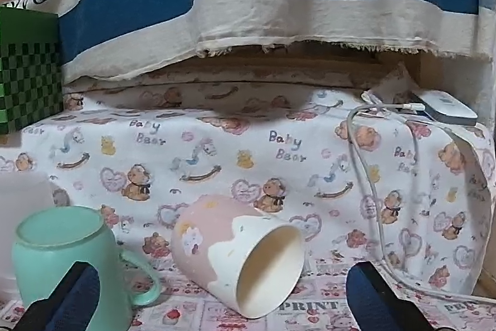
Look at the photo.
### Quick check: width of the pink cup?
7.5 centimeters, roughly.

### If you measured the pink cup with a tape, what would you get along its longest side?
I make the pink cup about 11.7 centimeters.

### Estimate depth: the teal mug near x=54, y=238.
The teal mug near x=54, y=238 sits about 21.1 centimeters away.

